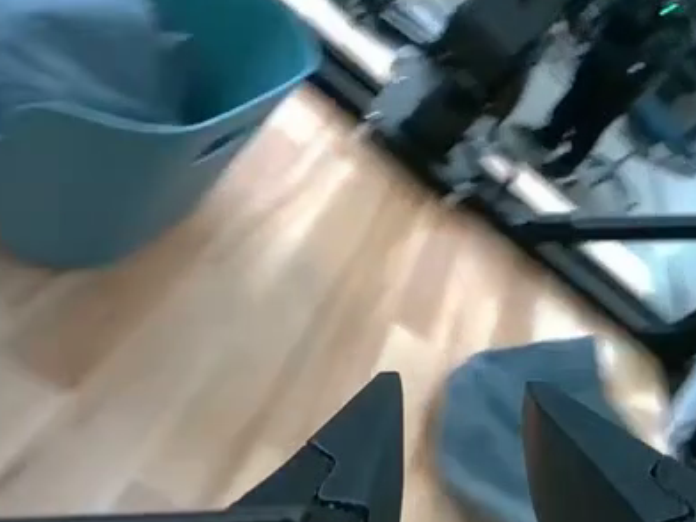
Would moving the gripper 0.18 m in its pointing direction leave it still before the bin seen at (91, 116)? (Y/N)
N.

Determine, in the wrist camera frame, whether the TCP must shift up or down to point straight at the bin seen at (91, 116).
Up.

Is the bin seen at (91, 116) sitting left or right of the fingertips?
Left.

